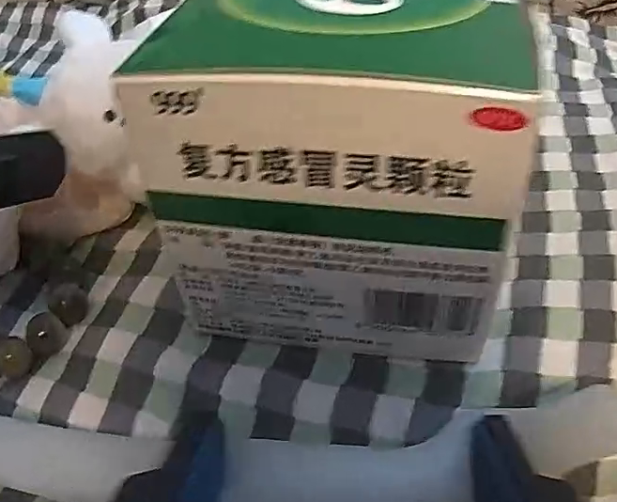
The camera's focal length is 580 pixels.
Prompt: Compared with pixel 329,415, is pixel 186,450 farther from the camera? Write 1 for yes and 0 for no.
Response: 0

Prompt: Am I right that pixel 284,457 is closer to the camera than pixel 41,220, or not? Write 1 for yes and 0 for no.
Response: 1

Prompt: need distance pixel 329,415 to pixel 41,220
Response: 10.7 cm

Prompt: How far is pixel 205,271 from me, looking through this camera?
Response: 13.1 cm

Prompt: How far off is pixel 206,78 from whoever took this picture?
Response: 9.5 cm

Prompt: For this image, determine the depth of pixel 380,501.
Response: 11.2 cm

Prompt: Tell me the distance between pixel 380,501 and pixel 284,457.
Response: 2.3 cm

